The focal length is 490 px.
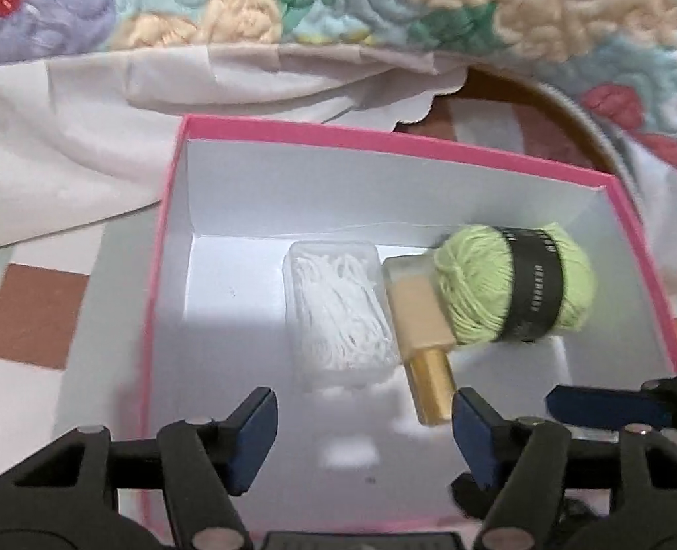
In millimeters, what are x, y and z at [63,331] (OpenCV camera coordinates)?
(-168, 34, 267)

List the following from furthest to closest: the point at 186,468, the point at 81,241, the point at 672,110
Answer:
the point at 81,241 → the point at 672,110 → the point at 186,468

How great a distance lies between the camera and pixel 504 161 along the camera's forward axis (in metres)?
0.279

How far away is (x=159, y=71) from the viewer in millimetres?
266

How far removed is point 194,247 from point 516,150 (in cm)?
24.5

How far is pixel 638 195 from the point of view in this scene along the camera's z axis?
0.306 metres

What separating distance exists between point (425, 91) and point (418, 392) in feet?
0.678

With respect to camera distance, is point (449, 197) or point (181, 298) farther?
point (449, 197)

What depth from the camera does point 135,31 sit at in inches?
9.62

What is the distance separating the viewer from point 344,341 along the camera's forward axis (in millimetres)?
280

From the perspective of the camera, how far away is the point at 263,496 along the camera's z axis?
0.248 metres

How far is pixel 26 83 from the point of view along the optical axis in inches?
8.91

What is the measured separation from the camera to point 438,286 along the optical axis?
304 mm

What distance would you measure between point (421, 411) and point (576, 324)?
12.1 centimetres

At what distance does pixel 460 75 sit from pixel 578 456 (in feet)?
0.967

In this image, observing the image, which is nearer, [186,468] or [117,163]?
[186,468]

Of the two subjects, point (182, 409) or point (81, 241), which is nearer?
point (182, 409)

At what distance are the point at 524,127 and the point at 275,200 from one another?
19.0cm

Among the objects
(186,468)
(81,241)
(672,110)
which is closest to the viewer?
(186,468)

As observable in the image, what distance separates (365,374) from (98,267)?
183mm

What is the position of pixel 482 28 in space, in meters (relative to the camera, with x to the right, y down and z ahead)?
(0.082, -0.143, 0.252)

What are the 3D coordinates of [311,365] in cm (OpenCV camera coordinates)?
(-1.5, 5.0, 27.1)

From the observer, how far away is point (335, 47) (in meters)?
0.287
